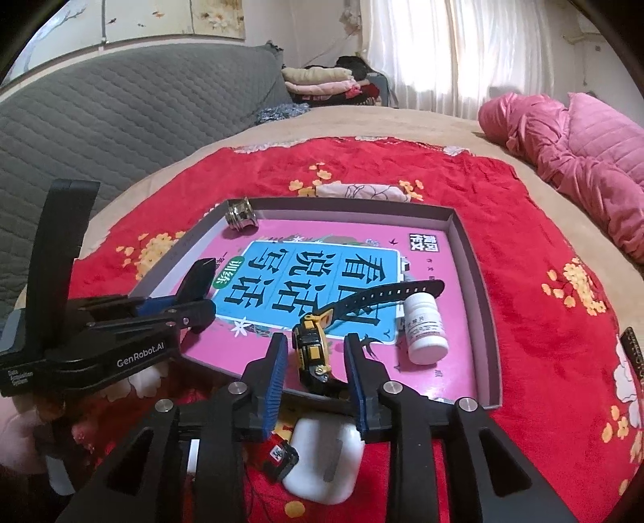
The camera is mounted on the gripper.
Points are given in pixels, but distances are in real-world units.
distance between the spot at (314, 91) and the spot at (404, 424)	76.0 inches.
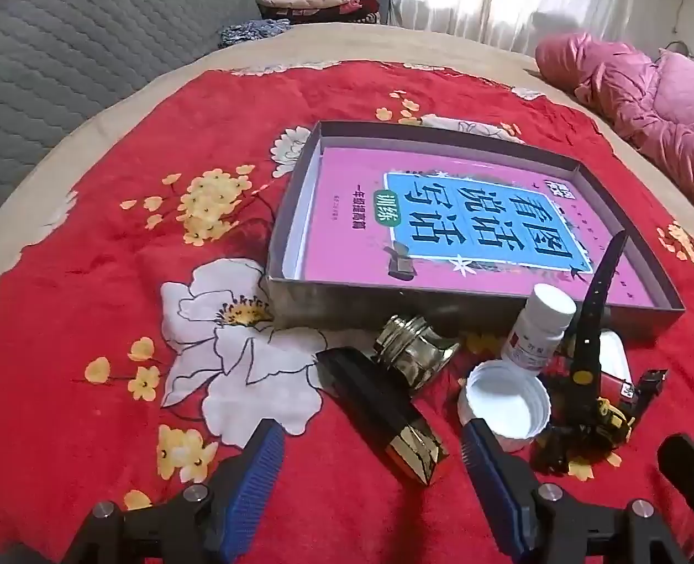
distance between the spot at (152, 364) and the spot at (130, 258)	4.0 inches.
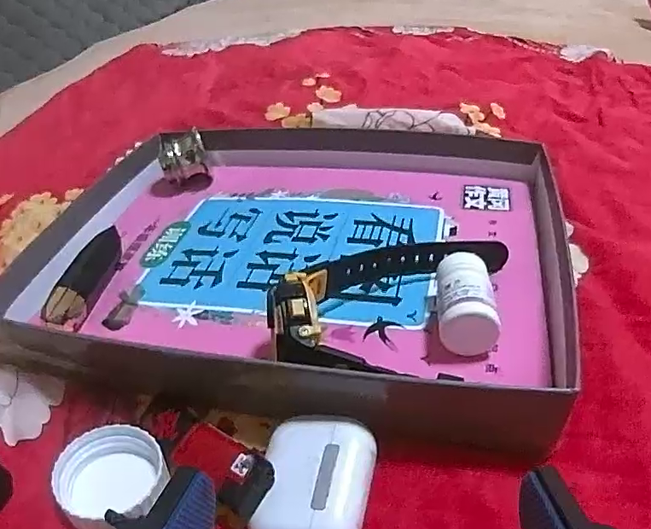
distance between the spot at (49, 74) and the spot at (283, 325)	34.1 inches.
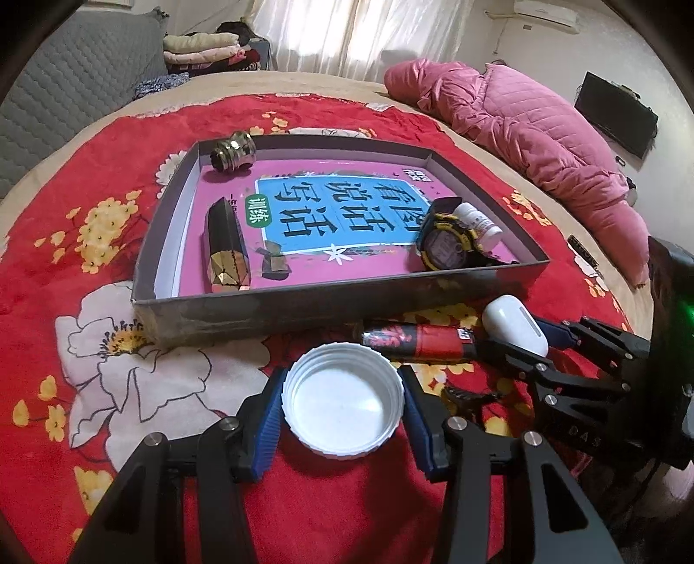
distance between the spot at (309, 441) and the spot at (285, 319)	2.4 inches.
